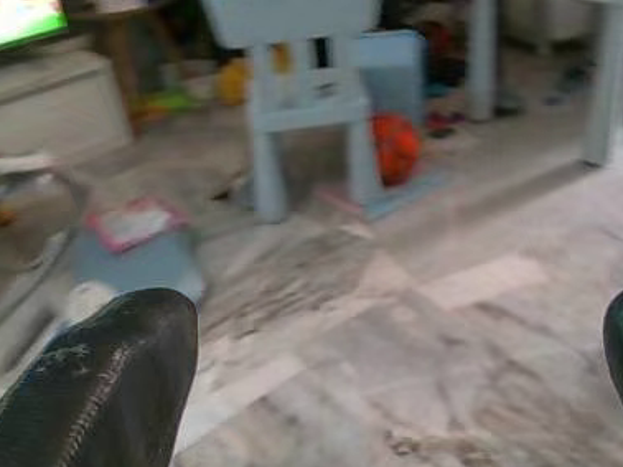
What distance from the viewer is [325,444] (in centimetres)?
110.3

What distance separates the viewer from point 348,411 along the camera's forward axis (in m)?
1.157

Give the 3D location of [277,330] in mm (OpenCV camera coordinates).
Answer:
(-68, 199, 1365)

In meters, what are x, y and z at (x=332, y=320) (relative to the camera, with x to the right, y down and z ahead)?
(0.042, 0.180, 1.368)

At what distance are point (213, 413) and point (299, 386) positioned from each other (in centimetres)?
16.0

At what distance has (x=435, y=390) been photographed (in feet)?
3.845

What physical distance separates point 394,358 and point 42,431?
122.1cm

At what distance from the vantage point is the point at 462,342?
126.7cm

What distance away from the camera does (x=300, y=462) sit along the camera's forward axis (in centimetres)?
107.7

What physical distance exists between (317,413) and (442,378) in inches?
9.27

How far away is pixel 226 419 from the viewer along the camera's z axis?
118.2 cm

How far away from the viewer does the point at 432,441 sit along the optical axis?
3.530 ft

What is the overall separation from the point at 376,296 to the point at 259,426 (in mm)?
403

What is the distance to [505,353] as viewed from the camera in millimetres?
1226

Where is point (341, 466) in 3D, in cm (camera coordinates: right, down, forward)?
(4.8, 37.5, 105.9)

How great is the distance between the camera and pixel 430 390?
117.3 cm
